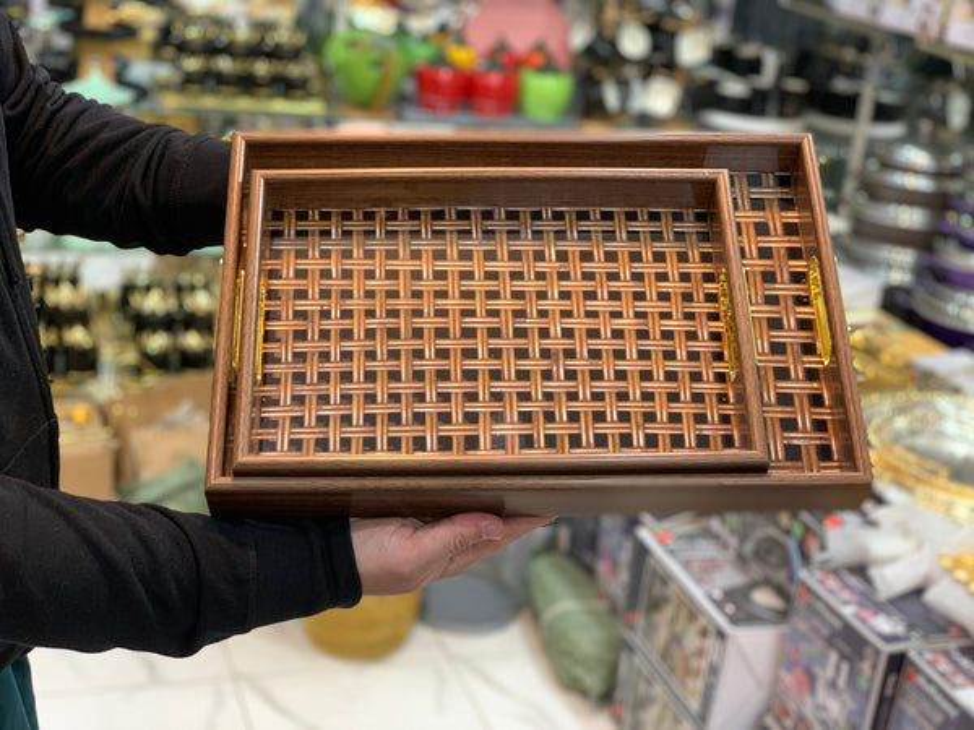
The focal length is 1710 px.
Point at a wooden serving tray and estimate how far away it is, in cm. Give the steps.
Location: (544, 479)
Endpoints: (218, 357), (846, 343)
Size in pixels = sqrt((846 - 218)**2 + (357 - 343)**2) = 628 px
Actual size ~ 49.1 cm
Depth = focal length * actual size / size in pixels = 1710 * 49.1 / 628 = 133.7 cm
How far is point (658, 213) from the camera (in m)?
1.38
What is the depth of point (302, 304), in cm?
133.8
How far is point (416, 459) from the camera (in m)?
1.29
